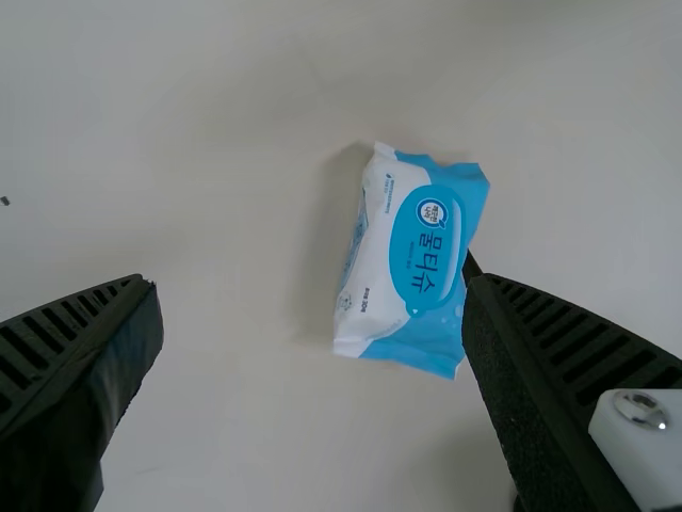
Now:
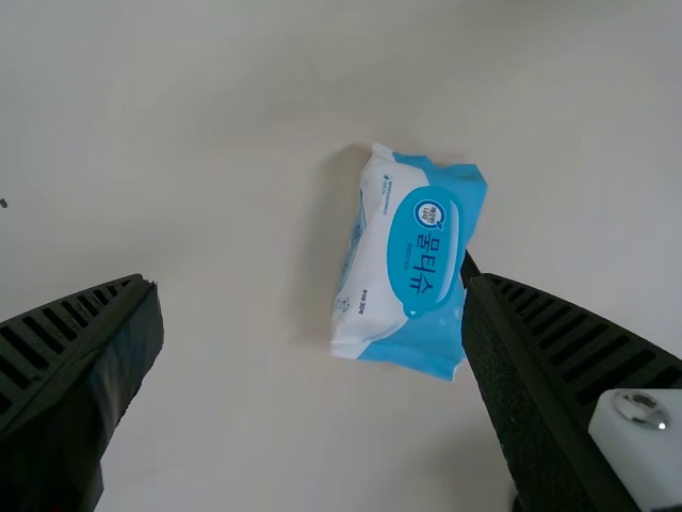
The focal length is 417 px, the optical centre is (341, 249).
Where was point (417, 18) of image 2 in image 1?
[418, 17]
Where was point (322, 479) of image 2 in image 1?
[324, 477]
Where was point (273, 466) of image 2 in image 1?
[275, 465]
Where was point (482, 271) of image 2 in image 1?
[483, 271]
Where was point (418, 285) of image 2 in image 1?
[420, 283]
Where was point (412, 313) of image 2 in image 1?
[415, 311]
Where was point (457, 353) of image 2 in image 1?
[459, 352]
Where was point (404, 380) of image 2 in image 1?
[406, 378]
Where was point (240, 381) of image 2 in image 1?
[242, 379]
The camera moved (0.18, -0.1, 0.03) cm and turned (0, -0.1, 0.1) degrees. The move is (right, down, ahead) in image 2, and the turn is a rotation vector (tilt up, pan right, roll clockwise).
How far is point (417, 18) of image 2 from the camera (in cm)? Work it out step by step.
Match in image 1: (418, 17)
Lens distortion: small
With the camera's turn undone = (418, 17) rotated by (0, 0.1, -0.1) degrees = (418, 17)
Shift in x = 418 − 417 = 1 px, too small to triangulate
Depth by eye ≈ 33.6 cm
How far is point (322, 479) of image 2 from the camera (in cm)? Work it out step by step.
Match in image 1: (324, 477)
Lens distortion: small
With the camera's turn undone = (324, 477) rotated by (0, 0.1, -0.1) degrees = (325, 477)
Shift in x = 325 − 322 = 3 px, too small to triangulate
Depth by eye ≈ 26.6 cm
